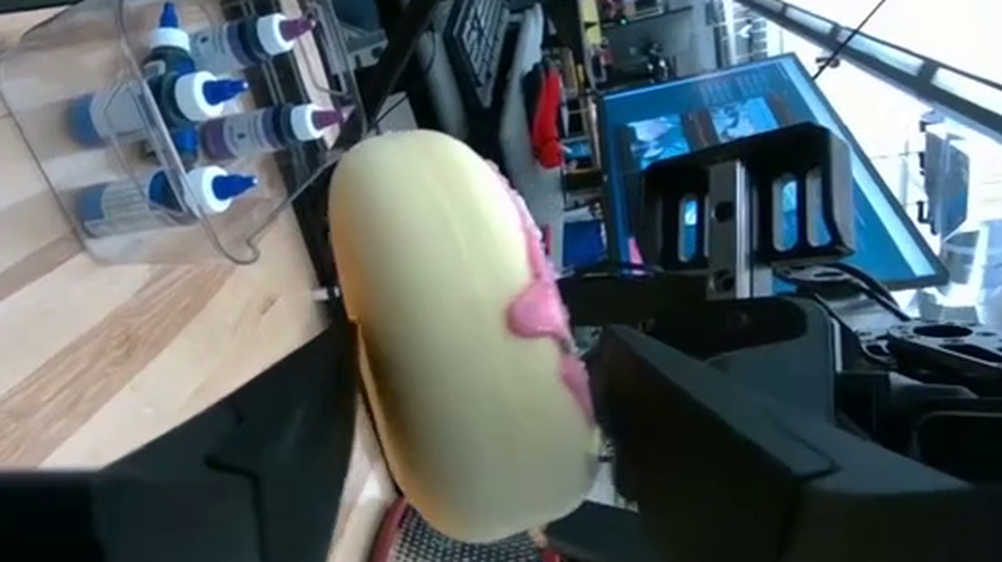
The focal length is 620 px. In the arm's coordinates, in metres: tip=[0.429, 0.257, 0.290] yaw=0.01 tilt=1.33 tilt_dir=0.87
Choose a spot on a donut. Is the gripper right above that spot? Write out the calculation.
Donut: pixel (452, 346)
Where the gripper would land: left of the picture
Error right in the picture ≈ -0.016 m (measured parallel to the ground, though from here the point appears right of the landing spot)
Error up in the picture ≈ -0.005 m
Picture right, in the arm's axes = (cos(yaw), sin(yaw)) = (cos(0.01), sin(0.01)) = (1.000, 0.010)
Picture up, in the arm's axes = (-sin(yaw), cos(yaw)) = (-0.010, 1.000)
Move = error right * picture right + error up * picture up = -0.016 * (1.000, 0.010) + (-0.005) * (-0.010, 1.000) = (-0.016, -0.005) m
Goal = tip + move = (0.429, 0.257) + (-0.016, -0.005) = (0.413, 0.252) m
Length of the move = sqrt((-0.016)^2 + (-0.005)^2) = 0.017 m
Lined up (within 0.02 m)? 0.017 < 0.02, so yes
